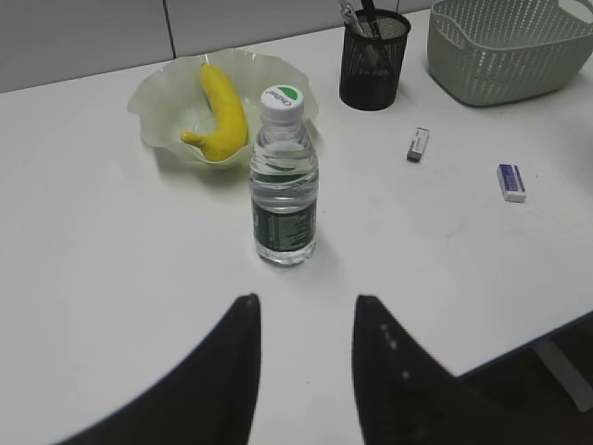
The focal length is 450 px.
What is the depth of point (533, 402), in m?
1.090
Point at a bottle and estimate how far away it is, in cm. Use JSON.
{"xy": [284, 185], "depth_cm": 34.9}
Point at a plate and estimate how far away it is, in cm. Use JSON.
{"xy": [168, 103], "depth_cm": 55.6}
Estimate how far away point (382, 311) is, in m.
0.107
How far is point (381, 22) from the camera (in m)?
0.580
